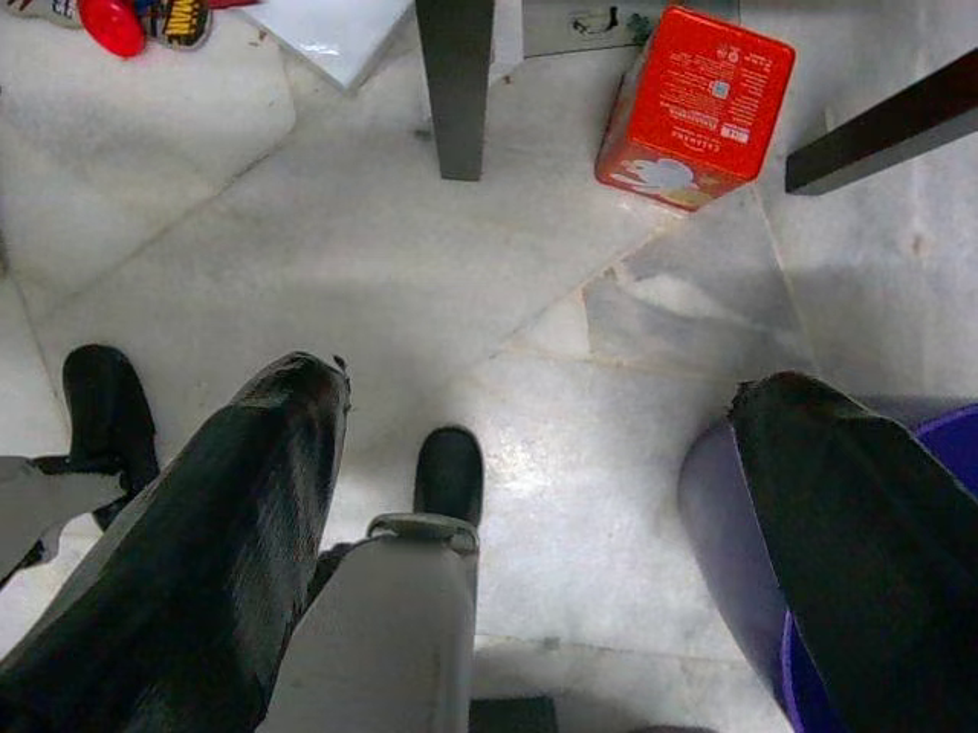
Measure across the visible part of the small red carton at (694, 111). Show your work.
Actual size ≈ 13.3 cm
Endpoints: (620, 87), (769, 137)
Apparent size = sqrt((769 - 620)^2 + (137 - 87)^2) = 157 px
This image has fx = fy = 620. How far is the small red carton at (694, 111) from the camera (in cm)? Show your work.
Depth = focal length * actual size / apparent size = 620 * 13.3 / 157 = 52.5 cm
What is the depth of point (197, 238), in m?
0.621
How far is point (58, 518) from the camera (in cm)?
50.1
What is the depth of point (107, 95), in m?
0.603
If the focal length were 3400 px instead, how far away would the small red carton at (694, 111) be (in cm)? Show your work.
Depth = focal length * actual size / apparent size = 3400 * 13.3 / 157 = 288.0 cm
